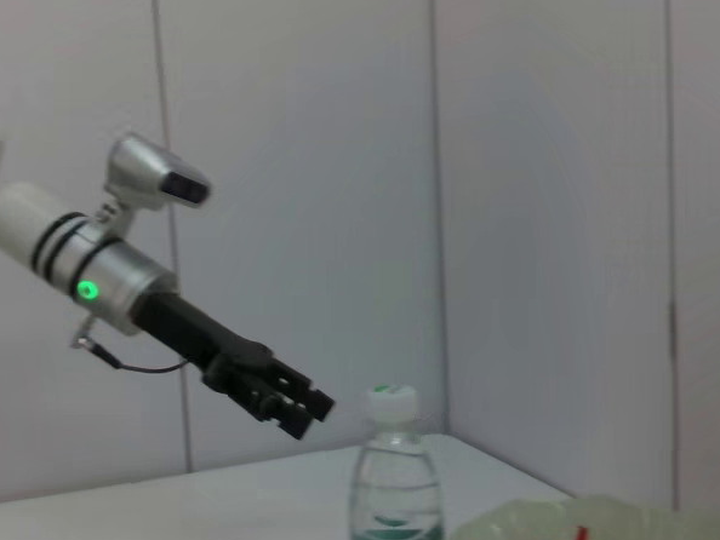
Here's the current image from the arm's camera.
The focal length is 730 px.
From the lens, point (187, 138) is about 84.2 cm away.
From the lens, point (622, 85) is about 64.7 cm away.
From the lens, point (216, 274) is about 86.4 cm away.
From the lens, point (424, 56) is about 95.6 cm away.
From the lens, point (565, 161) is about 72.5 cm away.
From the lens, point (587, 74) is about 68.9 cm away.
